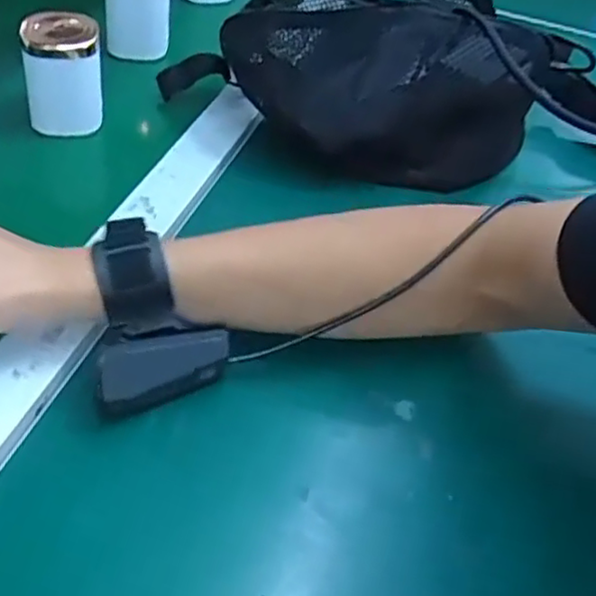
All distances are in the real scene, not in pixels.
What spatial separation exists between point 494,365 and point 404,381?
52mm

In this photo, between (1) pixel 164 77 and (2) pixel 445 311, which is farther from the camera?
(1) pixel 164 77

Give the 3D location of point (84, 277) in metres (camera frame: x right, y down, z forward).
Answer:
(-0.105, -0.010, 0.318)

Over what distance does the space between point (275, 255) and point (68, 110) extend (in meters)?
0.26

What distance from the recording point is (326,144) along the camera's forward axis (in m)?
0.48

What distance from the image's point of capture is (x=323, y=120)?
0.46m

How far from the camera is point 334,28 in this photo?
481 mm

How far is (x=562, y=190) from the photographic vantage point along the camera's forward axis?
556mm

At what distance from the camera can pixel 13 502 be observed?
0.30 metres

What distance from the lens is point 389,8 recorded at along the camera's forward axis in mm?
471

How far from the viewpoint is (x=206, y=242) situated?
345 mm

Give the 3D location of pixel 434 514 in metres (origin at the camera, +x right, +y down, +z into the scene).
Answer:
(0.065, 0.106, 0.339)

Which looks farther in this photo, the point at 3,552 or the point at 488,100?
the point at 488,100

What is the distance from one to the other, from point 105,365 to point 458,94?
30.6cm

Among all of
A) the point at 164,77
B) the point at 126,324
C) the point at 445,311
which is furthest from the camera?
the point at 164,77

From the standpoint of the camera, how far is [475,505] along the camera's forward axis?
0.35m

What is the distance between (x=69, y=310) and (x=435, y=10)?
322mm

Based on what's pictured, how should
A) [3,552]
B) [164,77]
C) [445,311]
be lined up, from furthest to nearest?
[164,77] → [445,311] → [3,552]

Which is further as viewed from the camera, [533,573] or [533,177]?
[533,177]

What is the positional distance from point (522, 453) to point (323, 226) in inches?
6.28

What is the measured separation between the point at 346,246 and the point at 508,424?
0.13m

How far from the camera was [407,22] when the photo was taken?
469 millimetres

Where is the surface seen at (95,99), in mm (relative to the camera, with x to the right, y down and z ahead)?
(-157, -154, 507)
